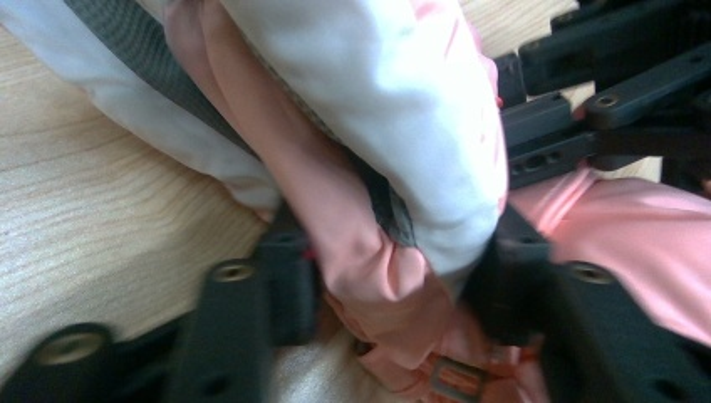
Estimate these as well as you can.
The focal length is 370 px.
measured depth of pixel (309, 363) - 11 cm.
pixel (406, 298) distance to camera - 8 cm.
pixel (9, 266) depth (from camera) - 9 cm.
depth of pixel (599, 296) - 6 cm.
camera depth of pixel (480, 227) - 8 cm.
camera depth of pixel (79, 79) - 8 cm.
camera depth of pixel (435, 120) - 6 cm.
